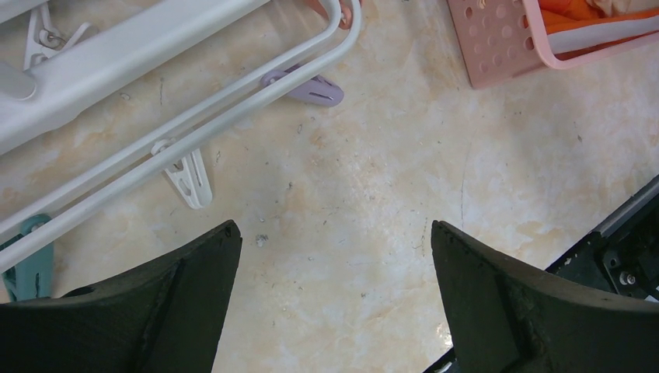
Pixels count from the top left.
Moving rightward in the image from the teal clip seen at (x=28, y=276), is the gripper heading away from or toward the white clip seen at (x=186, y=172)? Answer: toward
In a mirrored copy of this image, which would be further left, the teal clip seen at (x=28, y=276) or the orange clip seen at (x=346, y=19)? Answer: the orange clip
After rotating the image 180 degrees, is the white clip seen at (x=186, y=172) on the right or left of the orange clip seen at (x=346, y=19)? Answer: right
